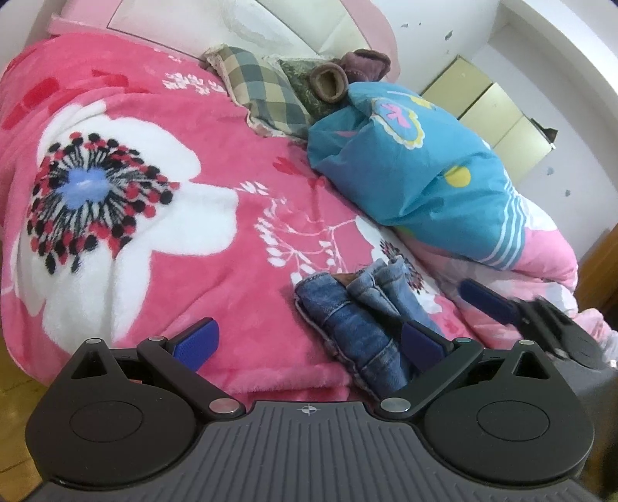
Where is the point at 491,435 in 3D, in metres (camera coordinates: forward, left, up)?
(0.044, -0.039, -0.039)

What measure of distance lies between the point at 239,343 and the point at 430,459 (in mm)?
131

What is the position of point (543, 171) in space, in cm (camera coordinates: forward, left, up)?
(190.0, -210.0, 74.6)

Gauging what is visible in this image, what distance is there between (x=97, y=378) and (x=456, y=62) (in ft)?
8.589

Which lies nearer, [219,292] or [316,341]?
[219,292]

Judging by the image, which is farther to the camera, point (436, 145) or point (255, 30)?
point (255, 30)

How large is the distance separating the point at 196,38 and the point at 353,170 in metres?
0.454

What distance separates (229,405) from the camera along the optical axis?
62mm

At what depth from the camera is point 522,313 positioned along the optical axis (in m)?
0.161

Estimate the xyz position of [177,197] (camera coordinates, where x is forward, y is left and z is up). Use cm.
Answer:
(19.7, 9.9, 4.2)

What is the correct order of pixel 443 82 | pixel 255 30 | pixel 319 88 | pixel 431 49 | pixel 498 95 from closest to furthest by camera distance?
pixel 255 30 < pixel 319 88 < pixel 431 49 < pixel 498 95 < pixel 443 82

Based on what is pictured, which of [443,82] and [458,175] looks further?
[443,82]

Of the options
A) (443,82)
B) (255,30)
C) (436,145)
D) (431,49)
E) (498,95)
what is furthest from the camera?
(443,82)

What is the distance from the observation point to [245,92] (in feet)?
1.611

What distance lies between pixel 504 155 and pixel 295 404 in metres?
2.386

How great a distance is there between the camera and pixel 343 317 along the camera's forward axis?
19.6 centimetres

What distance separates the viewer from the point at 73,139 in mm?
160

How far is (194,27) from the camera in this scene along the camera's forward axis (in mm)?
433

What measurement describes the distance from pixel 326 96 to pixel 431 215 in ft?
1.411

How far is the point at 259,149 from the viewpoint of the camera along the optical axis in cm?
41.3

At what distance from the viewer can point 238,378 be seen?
5.36 inches

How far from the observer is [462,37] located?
1489 millimetres

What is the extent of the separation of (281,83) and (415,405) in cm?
69.1
